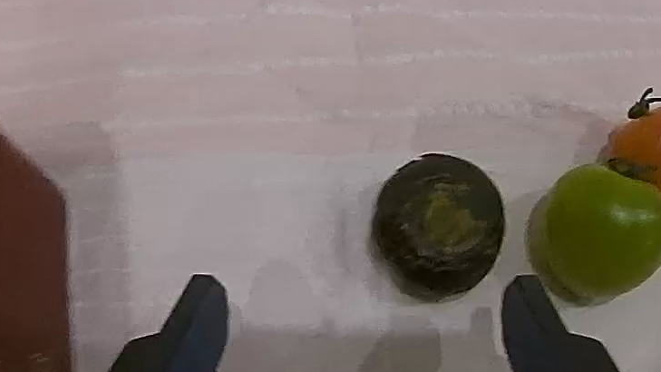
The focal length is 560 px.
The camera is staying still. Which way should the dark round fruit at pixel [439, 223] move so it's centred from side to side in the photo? left
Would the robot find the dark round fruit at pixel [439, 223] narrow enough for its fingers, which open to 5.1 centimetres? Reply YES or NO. YES
